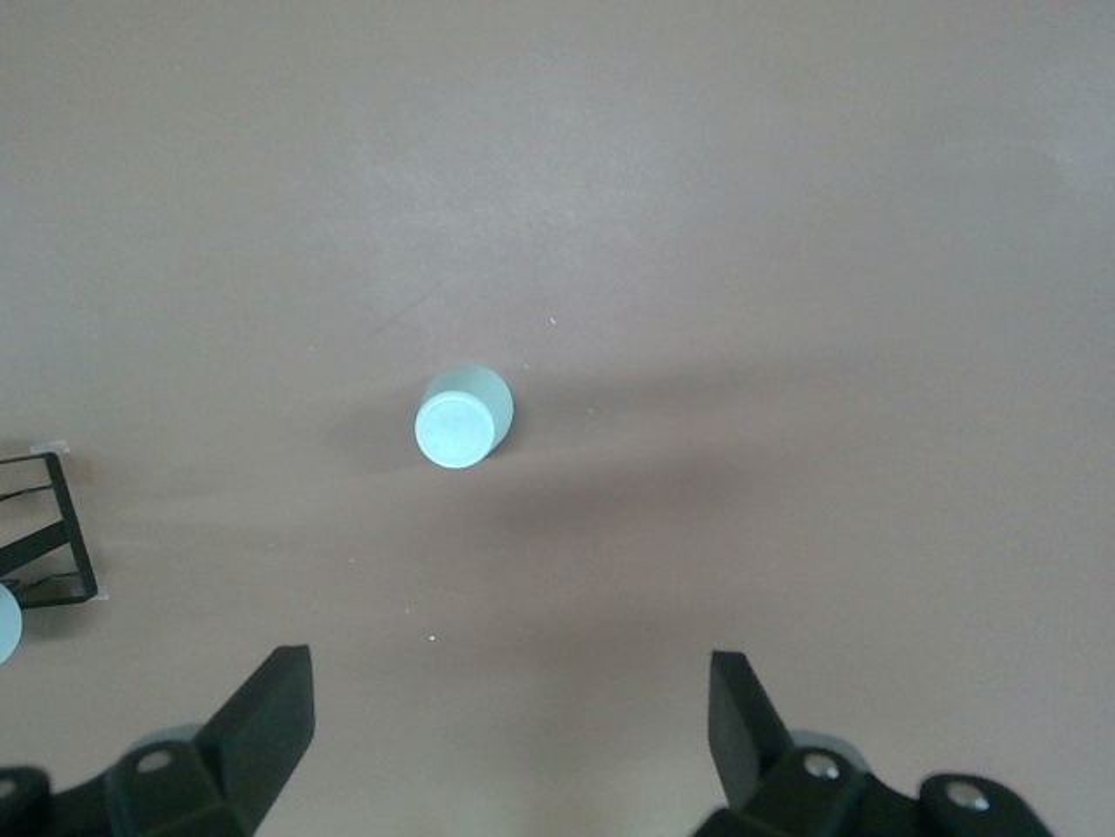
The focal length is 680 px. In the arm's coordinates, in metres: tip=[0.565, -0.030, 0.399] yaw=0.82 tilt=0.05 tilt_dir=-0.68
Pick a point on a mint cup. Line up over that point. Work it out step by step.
Mint cup: at (466, 414)
Going straight down, the gripper lands at: (542, 412)
Gap right in the image ≈ -0.052 m
Gap up in the image ≈ 0.013 m
Image right, in the arm's axes = (cos(yaw), sin(yaw)) = (cos(0.82), sin(0.82)) = (0.682, 0.731)
Image up, in the arm's axes = (-sin(yaw), cos(yaw)) = (-0.731, 0.682)
Move = gap right × image right + gap up × image up = -0.052 × (0.682, 0.731) + 0.013 × (-0.731, 0.682) = (-0.045, -0.029) m
Target = tip + move = (0.565, -0.030) + (-0.045, -0.029) = (0.520, -0.059) m
Length of the move = √((-0.045)² + (-0.029)²) = 0.054 m
Lined up before moving (within 0.02 m)? 0.054 ≥ 0.02, so no
